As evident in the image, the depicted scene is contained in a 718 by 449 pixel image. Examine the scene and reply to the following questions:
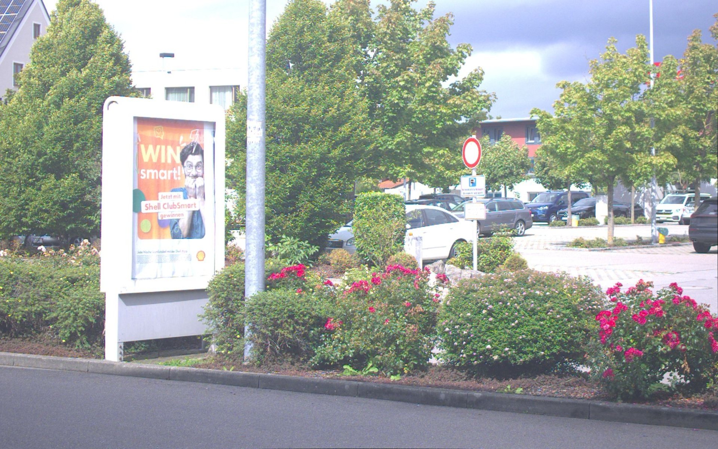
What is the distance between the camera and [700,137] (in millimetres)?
41554

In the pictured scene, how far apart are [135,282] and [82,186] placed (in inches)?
771

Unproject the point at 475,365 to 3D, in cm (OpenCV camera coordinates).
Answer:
(97, 119, 1052)

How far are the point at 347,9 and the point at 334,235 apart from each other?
668 centimetres

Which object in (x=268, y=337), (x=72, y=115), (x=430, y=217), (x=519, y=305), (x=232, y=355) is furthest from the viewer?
(x=72, y=115)

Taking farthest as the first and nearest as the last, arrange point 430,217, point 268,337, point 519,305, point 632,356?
1. point 430,217
2. point 268,337
3. point 519,305
4. point 632,356

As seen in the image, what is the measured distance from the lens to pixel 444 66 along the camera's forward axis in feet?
100

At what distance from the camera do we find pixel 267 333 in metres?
11.8

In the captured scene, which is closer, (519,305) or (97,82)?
(519,305)

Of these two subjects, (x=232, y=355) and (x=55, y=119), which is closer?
(x=232, y=355)

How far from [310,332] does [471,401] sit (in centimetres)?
223

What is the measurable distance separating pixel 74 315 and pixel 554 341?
5726mm

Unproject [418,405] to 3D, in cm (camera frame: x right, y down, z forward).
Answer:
(49, 145, 1007)

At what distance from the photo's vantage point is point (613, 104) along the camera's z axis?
128 feet

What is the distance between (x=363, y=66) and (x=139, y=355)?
576 inches

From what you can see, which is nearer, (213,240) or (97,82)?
(213,240)

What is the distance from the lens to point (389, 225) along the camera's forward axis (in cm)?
2495

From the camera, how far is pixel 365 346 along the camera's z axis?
11261 mm

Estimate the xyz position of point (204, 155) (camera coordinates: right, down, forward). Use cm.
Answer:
(-163, -69, 1369)

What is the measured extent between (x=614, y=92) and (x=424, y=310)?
28.9m

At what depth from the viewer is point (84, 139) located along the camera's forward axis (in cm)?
3219

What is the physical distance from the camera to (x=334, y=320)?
11.7 m

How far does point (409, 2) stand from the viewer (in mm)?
32926
